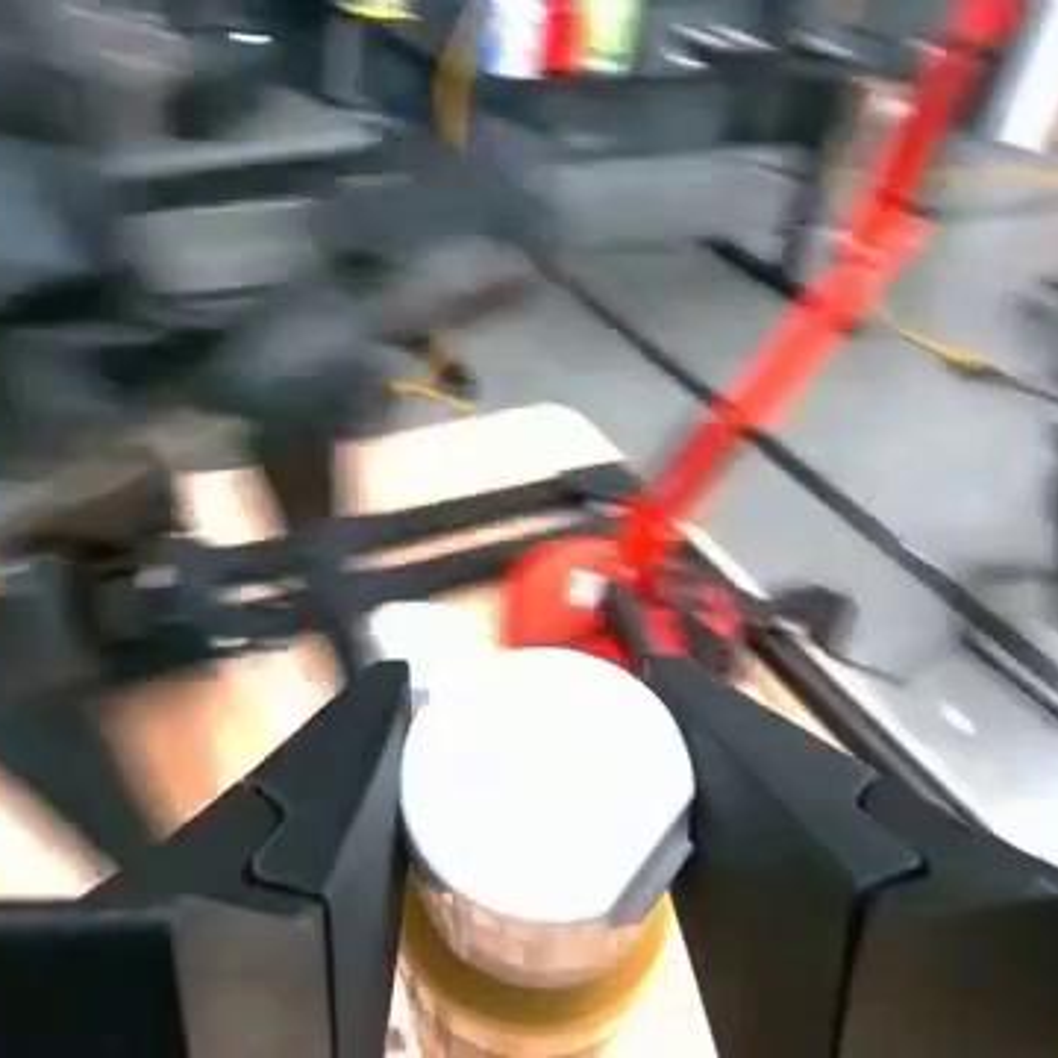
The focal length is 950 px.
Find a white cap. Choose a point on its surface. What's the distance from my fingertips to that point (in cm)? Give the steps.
Where the fingertips would meet: pixel (542, 692), depth: about 10.9 cm
White cap: pixel (551, 789), depth: about 8.9 cm
Forward = object depth - fingertip depth = 8.9 - 10.9 = -2.0 cm
Right of the fingertips: about -0.1 cm
Down from the fingertips: about 0.6 cm
Total distance = sqrt(forward^2 + right^2 + down^2) = sqrt((-2.0)^2 + (-0.1)^2 + 0.6^2) = 2.1 cm
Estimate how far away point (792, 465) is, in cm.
234.6
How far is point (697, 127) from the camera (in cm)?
416.1
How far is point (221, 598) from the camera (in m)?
0.59
